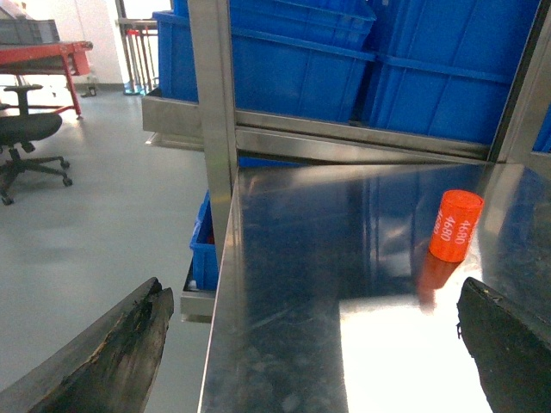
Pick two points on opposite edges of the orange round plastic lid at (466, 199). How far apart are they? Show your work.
Real span: about 4.5 cm
Opposite edges: (444, 195), (483, 203)
Apparent span = sqrt((483 - 444)^2 + (203 - 195)^2) = 40 px
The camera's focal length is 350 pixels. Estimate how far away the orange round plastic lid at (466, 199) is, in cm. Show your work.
Distance from the camera = focal length * real span / apparent span = 350 * 4.5 / 40 = 39.4 cm
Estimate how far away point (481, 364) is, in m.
0.092
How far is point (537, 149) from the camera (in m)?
0.820
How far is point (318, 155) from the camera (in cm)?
72.8
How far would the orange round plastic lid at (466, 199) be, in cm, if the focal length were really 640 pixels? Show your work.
Distance from the camera = focal length * real span / apparent span = 640 * 4.5 / 40 = 72.0 cm
